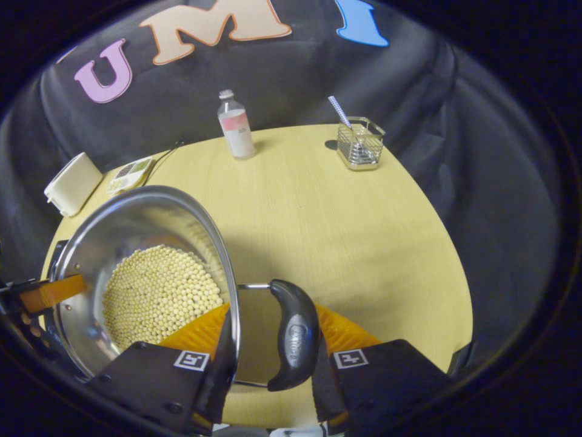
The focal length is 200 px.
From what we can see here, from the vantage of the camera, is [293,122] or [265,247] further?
[293,122]

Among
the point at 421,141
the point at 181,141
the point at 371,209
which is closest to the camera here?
the point at 371,209

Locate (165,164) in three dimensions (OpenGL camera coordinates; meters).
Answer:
(-0.357, 0.184, -0.455)

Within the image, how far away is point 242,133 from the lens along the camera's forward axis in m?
0.368

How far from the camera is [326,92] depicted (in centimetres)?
44.2

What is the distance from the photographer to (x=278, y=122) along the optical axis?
0.525 metres

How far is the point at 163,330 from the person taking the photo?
0.402ft

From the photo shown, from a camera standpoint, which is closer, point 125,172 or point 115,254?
point 115,254

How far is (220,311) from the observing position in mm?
107

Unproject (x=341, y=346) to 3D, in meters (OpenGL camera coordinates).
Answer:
(0.027, -0.069, -0.073)

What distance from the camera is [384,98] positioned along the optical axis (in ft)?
1.459

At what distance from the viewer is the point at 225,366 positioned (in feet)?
0.184

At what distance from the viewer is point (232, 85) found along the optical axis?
0.391 m

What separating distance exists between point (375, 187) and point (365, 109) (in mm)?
355

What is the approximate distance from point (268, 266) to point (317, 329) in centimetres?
18.2

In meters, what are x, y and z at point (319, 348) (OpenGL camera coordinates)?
(0.016, -0.069, -0.072)

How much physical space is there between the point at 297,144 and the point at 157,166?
410 millimetres

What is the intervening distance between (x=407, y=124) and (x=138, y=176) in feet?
2.880

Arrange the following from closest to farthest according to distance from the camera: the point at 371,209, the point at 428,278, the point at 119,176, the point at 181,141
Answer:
the point at 428,278
the point at 371,209
the point at 119,176
the point at 181,141

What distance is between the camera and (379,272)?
246mm

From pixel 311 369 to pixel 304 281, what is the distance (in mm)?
184

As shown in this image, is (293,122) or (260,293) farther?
(293,122)

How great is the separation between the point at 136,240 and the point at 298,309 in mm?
202
